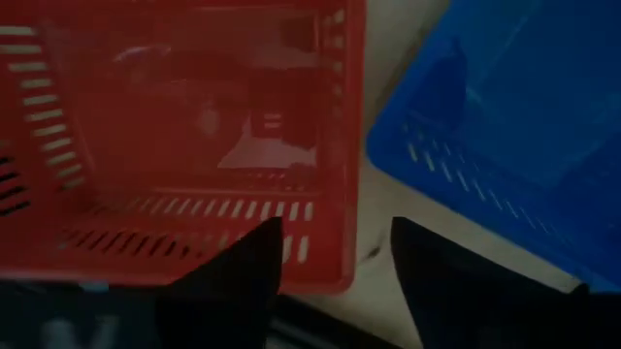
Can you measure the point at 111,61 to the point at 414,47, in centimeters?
Approximately 14.3 cm.
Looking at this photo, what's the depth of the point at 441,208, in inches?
I'd say 7.0 in.
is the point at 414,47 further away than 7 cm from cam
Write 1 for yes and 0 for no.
1
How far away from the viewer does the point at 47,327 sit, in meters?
Around 0.034 m.
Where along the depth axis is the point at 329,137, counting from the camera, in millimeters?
153 mm.
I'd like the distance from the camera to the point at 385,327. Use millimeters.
Looks like 218 mm.
